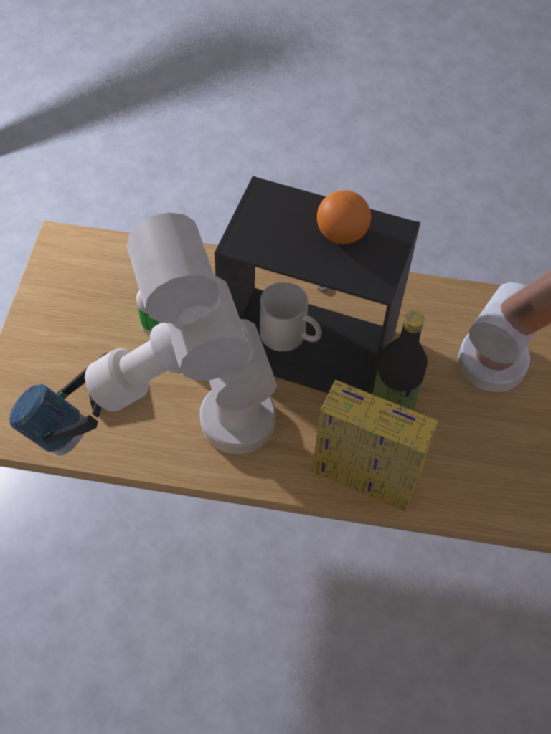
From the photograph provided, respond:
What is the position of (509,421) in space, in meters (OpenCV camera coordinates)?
(0.414, 0.096, 1.692)

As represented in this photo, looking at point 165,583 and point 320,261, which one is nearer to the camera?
point 320,261

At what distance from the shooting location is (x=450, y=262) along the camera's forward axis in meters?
2.754

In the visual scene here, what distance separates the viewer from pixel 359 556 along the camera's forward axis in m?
2.268

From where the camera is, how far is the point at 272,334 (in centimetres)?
171.3

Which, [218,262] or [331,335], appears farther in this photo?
[331,335]

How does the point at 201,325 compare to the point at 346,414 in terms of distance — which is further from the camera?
the point at 346,414

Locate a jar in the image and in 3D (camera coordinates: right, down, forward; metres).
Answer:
(44, 418), at (-0.349, 0.078, 1.443)

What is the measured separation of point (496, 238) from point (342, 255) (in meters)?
1.441

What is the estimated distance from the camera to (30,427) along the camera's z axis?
1.442 m

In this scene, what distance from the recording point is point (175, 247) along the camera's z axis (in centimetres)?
122.6

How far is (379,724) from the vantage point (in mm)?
2064

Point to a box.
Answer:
(371,444)

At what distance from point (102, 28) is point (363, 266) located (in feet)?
7.150

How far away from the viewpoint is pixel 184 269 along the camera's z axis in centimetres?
120.8

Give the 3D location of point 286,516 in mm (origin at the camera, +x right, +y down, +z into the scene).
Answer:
(27, 364, 2319)

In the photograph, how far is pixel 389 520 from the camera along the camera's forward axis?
5.200ft

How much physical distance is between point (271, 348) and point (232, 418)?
21.1cm

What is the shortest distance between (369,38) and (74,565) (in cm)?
206.2
